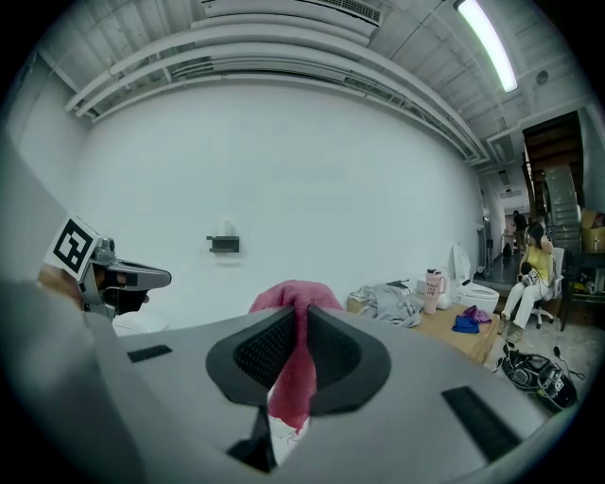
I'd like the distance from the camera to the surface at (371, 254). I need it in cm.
Maybe 94.5 centimeters.

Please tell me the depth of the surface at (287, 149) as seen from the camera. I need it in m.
0.833 meters, roughly.

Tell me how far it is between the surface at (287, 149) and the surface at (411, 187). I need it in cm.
About 109.5 centimeters.

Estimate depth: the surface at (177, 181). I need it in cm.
About 67.7 centimeters from the camera.

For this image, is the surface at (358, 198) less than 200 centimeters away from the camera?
Yes

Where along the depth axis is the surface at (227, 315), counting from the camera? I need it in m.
I'd estimate 0.733 meters.

